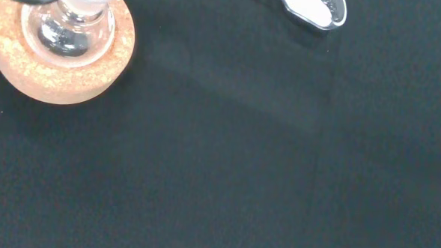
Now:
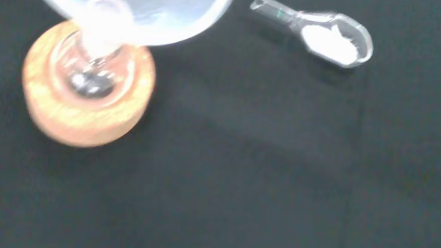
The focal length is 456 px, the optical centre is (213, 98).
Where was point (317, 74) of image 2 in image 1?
[294, 35]
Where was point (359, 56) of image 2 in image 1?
[335, 19]
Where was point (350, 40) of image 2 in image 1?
[327, 2]
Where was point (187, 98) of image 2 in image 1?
[166, 56]
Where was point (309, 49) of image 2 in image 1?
[288, 8]
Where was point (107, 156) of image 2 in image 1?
[83, 116]
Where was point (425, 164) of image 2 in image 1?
[385, 127]
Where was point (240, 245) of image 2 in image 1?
[216, 205]
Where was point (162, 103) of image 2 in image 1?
[140, 61]
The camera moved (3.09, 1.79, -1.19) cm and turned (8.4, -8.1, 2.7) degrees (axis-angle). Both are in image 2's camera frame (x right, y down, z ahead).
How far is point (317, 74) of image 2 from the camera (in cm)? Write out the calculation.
In image 1: (294, 35)
Lens distortion: small
Without the rotation = (294, 35) rotated by (-8.4, 8.1, -2.7) degrees = (360, 96)
Parallax in x = 360 − 317 = 43 px
Pixels from centre = 360 − 213 = 147 px
Depth = (focal length × move right − pixels from centre × move ahead) ÷ parallax = (456 × 3.09 − 147 × (-1.19)) ÷ 43 = (1409.04 − (-174.93)) ÷ 43 = 1583.97 ÷ 43 = 36.8 cm
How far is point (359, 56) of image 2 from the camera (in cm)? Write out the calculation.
In image 1: (335, 19)
Lens distortion: small
Without the rotation = (335, 19) rotated by (-8.4, 8.1, -2.7) degrees = (402, 77)
Parallax in x = 402 − 359 = 43 px
Pixels from centre = 402 − 213 = 189 px
Depth = (focal length × move right − pixels from centre × move ahead) ÷ parallax = (456 × 3.09 − 189 × (-1.19)) ÷ 43 = (1409.04 − (-224.91)) ÷ 43 = 1633.95 ÷ 43 = 38.0 cm
